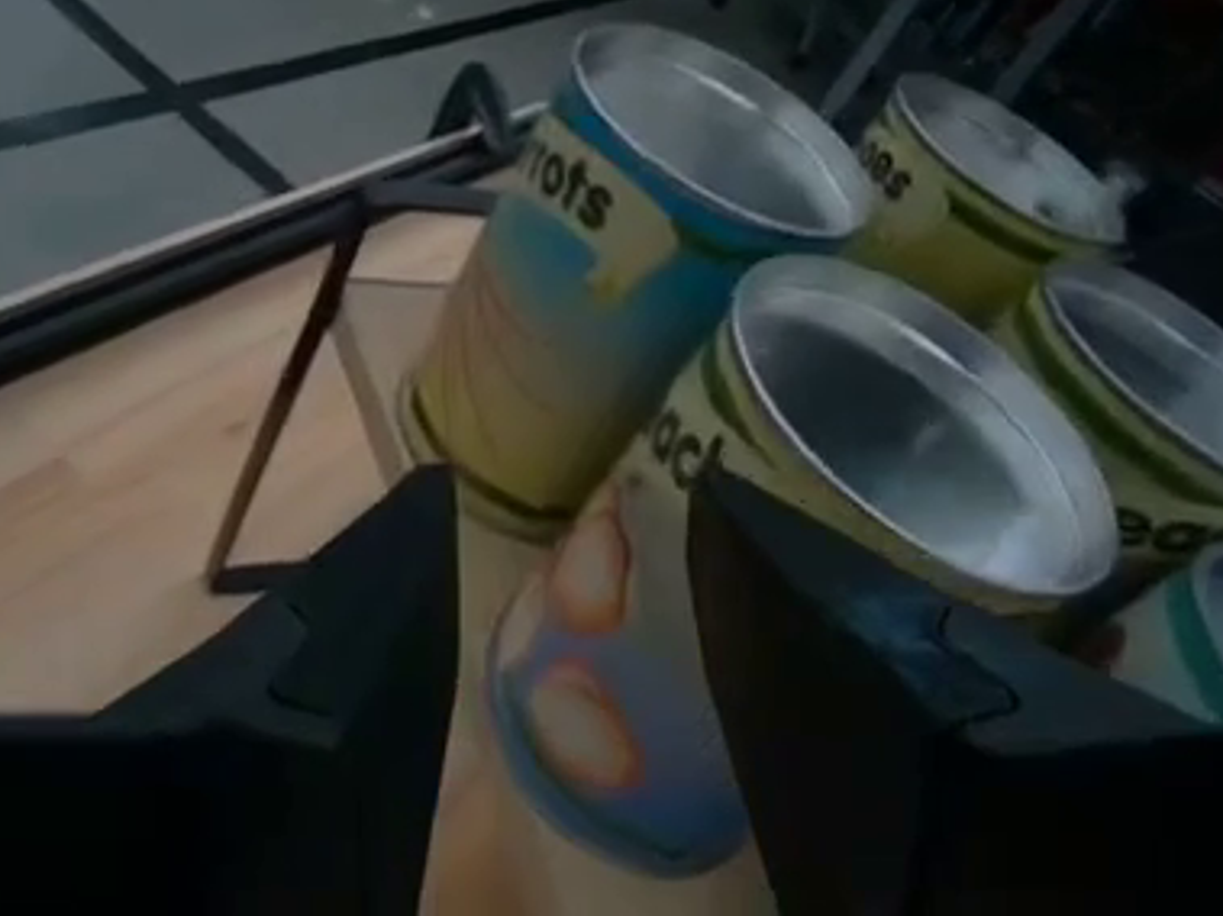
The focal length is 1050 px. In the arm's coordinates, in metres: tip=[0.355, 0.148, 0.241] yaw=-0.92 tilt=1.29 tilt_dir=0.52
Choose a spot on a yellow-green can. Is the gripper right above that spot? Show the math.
Yellow-green can: pixel (1205, 433)
Where the gripper would land: below the image
Offset right in the image ≈ 0.136 m
Offset up in the image ≈ 0.071 m
Image right, in the arm's axes = (cos(yaw), sin(yaw)) = (cos(-0.92), sin(-0.92)) = (0.606, -0.796)
Image up, in the arm's axes = (-sin(yaw), cos(yaw)) = (0.796, 0.606)
Move = offset right * image right + offset up * image up = 0.136 * (0.606, -0.796) + 0.071 * (0.796, 0.606) = (0.139, -0.065) m
Goal = tip + move = (0.355, 0.148) + (0.139, -0.065) = (0.494, 0.083) m
Distance to move = sqrt(0.139^2 + (-0.065)^2) = 0.153 m
Lined up (within 0.02 m)? 0.153 >= 0.02, so no
